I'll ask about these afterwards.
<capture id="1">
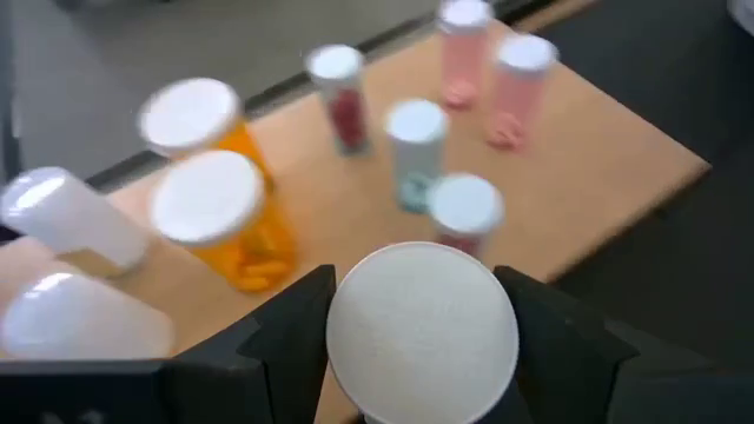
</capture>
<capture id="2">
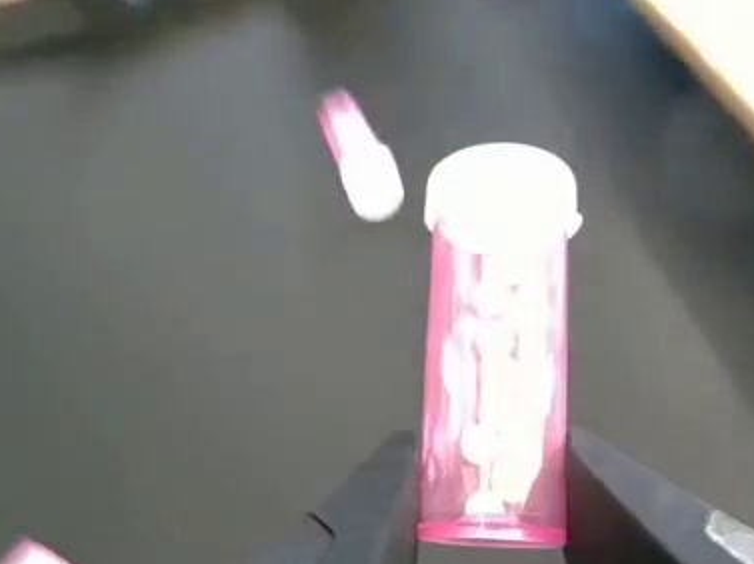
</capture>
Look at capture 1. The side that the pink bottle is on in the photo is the right.
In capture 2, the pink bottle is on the right.
